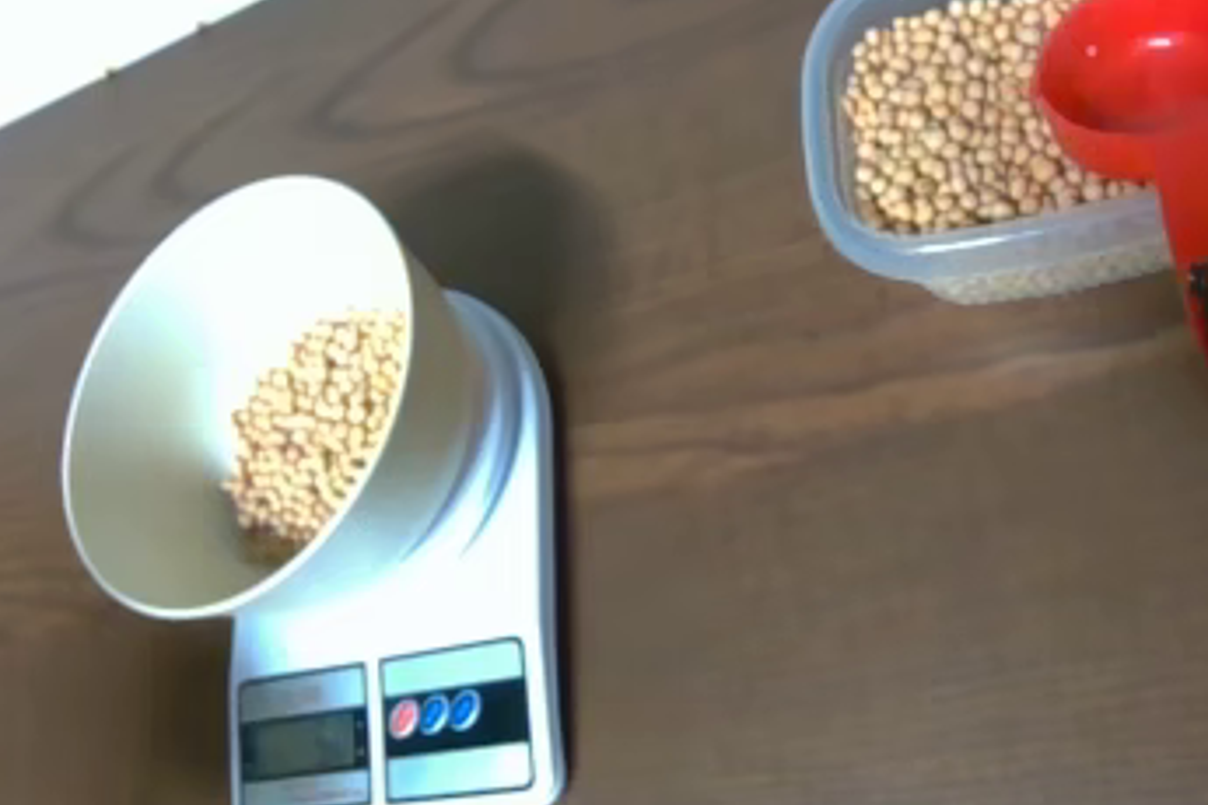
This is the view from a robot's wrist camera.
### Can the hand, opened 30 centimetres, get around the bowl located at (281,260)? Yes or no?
yes

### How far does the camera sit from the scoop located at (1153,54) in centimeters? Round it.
35 centimetres

